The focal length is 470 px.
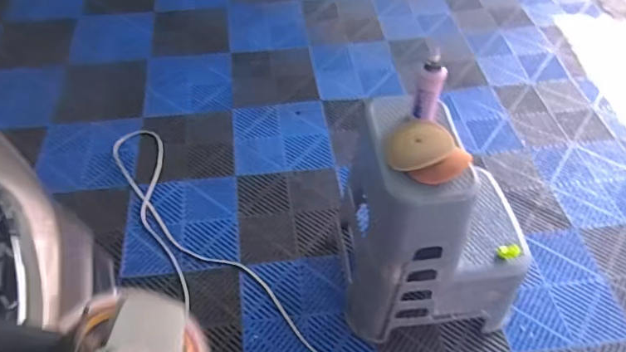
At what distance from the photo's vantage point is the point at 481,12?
2.502m

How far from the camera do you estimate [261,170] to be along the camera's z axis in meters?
1.844

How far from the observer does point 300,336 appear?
4.725 ft

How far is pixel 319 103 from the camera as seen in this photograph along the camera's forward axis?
206.3 centimetres

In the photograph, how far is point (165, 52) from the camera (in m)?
2.385

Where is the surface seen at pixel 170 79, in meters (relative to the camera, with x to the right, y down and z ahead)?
(-0.654, -0.443, 2.136)

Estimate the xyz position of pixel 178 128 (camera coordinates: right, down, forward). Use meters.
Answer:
(-0.575, -0.204, 1.997)

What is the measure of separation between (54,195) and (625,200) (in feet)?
6.802

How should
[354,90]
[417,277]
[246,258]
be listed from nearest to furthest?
[417,277] → [246,258] → [354,90]

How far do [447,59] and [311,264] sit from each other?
1360 mm

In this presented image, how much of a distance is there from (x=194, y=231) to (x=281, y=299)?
1.314 ft

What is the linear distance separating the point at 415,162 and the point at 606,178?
4.007 ft

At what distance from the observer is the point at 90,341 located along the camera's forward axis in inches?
14.86

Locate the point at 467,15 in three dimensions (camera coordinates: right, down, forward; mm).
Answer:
(800, -838, 2485)

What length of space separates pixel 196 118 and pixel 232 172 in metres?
0.376

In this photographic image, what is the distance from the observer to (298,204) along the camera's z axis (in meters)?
1.725

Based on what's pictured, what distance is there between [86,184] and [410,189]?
4.328 ft

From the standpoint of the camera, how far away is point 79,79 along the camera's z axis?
90.73 inches

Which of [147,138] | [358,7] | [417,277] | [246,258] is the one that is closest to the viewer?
[417,277]

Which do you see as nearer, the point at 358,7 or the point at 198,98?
the point at 198,98

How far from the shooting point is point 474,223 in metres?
1.310

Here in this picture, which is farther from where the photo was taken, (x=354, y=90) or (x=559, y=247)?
(x=354, y=90)

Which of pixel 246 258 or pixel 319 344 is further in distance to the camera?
pixel 246 258
